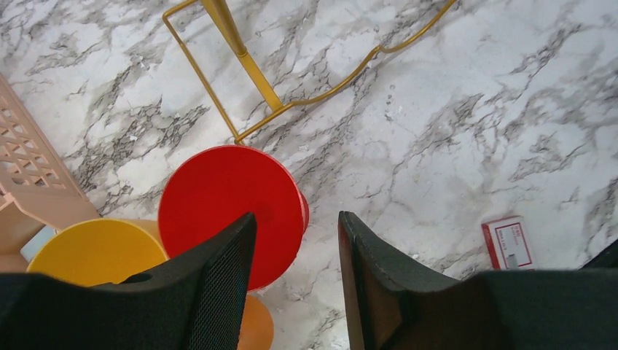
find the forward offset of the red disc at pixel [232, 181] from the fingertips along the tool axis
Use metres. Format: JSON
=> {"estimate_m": 0.033}
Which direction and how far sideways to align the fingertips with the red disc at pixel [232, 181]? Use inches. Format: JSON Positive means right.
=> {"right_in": -1.5}
